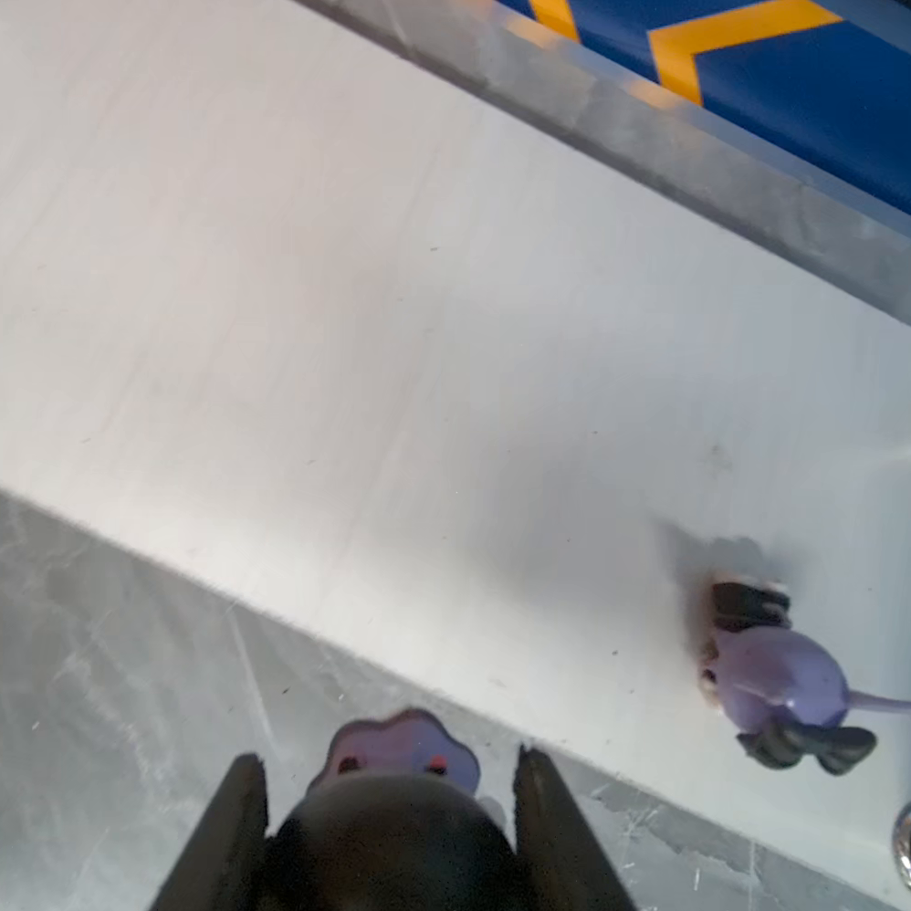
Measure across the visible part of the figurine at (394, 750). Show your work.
Real size ≈ 2.3 cm
Opposite edges: (329, 750), (471, 751)
Size in the image = √((471 − 329)² + (751 − 750)²) = 142 px
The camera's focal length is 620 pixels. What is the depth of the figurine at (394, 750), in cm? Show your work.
Distance = focal length × real size / size in the image = 620 × 2.3 / 142 = 10.0 cm
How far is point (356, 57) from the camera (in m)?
0.24
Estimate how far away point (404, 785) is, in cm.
8.4
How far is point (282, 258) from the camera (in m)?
0.22
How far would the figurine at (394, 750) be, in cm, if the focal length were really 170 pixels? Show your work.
Distance = focal length × real size / size in the image = 170 × 2.3 / 142 = 2.8 cm
